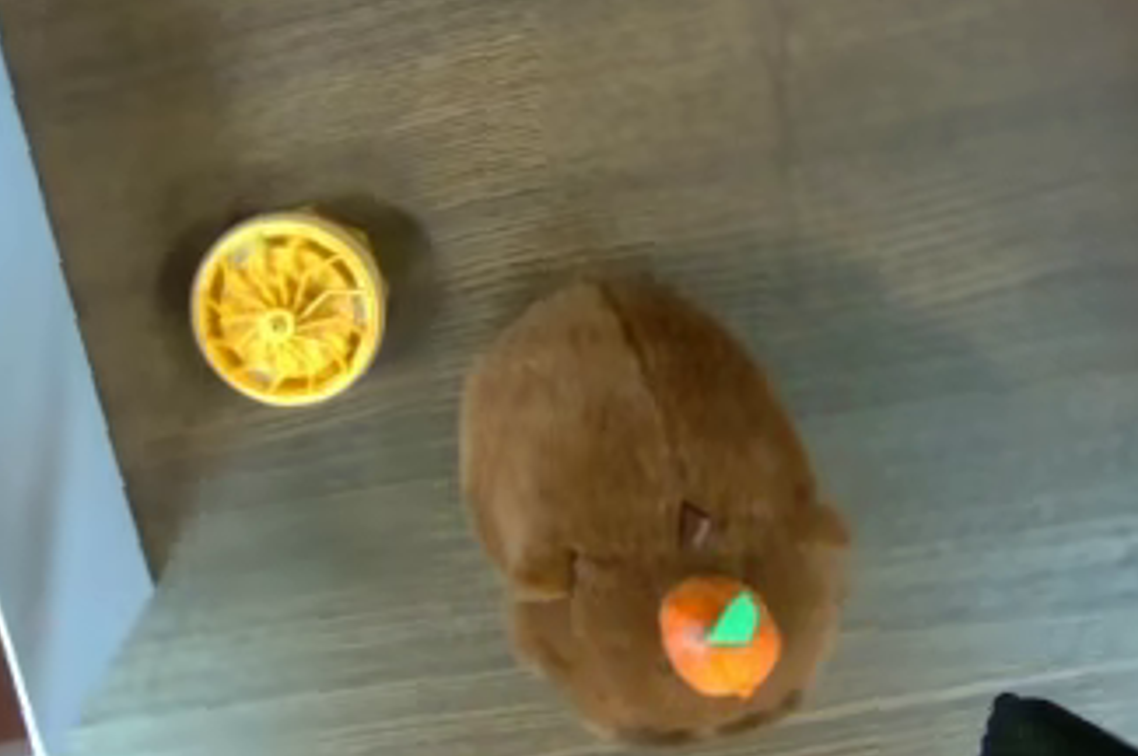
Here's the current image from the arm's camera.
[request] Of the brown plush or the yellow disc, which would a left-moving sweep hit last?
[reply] the yellow disc
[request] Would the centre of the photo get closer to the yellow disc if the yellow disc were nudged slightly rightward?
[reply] yes
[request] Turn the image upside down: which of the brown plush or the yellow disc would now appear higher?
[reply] the brown plush
